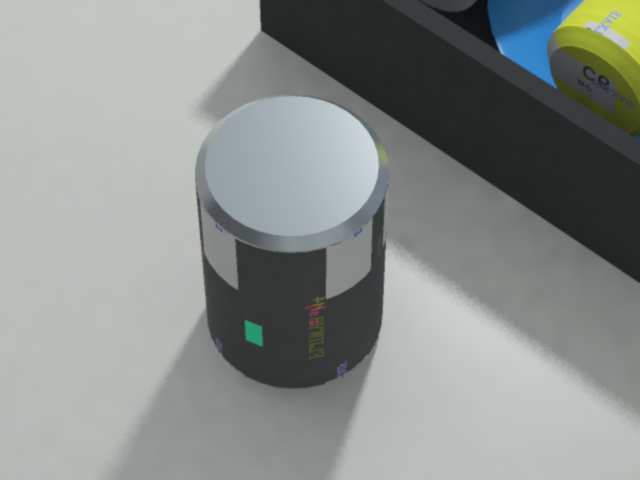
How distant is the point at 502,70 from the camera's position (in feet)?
2.770

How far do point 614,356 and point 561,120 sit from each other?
0.103 metres

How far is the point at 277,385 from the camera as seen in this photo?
83.9 centimetres

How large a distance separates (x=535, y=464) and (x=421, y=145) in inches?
6.57

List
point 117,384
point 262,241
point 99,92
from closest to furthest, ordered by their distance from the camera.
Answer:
point 262,241
point 117,384
point 99,92

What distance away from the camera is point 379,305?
83.3cm

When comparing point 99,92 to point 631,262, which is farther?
point 99,92

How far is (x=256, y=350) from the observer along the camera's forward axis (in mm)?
821

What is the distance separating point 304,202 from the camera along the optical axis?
76.4 centimetres

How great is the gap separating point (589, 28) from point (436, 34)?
0.064 metres

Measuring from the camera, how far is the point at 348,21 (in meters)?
0.896

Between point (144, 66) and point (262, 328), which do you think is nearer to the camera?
point (262, 328)

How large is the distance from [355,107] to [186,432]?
18.3cm

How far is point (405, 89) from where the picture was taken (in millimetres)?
901

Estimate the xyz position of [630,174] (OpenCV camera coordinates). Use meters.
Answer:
(0.126, -0.027, 0.826)

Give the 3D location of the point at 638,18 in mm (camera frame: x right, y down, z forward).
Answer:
(133, -92, 850)

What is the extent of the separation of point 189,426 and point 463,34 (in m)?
0.199

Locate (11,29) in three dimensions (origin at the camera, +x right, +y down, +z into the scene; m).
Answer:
(-0.144, -0.099, 0.955)

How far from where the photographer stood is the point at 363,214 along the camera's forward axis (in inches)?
30.04

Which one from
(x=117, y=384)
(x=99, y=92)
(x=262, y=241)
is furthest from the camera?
(x=99, y=92)

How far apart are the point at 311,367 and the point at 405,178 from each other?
0.391 ft

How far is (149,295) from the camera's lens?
871 mm
